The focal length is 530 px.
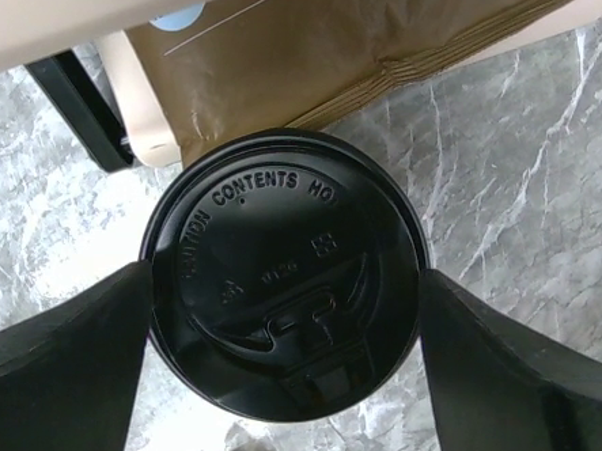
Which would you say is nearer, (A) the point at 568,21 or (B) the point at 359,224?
(B) the point at 359,224

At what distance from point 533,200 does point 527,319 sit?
6.3 cm

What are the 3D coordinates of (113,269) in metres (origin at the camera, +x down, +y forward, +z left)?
(0.022, 0.271, 0.095)

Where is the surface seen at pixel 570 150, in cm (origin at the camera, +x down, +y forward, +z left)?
(-3.8, 26.6, -13.7)

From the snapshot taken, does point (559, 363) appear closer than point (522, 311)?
Yes

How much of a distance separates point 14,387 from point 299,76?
159 mm

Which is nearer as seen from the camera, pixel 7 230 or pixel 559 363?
pixel 559 363

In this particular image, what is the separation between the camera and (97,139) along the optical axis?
0.23m

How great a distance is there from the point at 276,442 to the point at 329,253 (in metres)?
0.17

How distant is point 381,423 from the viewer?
0.28 meters

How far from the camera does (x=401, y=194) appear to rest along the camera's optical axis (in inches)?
6.18

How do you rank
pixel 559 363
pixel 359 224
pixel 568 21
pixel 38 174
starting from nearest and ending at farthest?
pixel 559 363 < pixel 359 224 < pixel 568 21 < pixel 38 174

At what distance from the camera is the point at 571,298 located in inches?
10.81

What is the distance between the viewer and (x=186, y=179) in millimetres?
155

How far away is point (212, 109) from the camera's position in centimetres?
20.7

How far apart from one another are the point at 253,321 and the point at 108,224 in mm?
142

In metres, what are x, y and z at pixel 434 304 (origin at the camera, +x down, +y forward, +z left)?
(0.018, 0.123, -0.031)

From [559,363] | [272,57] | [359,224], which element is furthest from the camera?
[272,57]

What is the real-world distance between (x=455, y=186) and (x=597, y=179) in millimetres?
74

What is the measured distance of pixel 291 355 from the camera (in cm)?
15.8

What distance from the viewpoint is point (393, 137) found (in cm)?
26.5

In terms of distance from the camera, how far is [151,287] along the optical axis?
0.14 meters

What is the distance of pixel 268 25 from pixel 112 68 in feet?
0.26
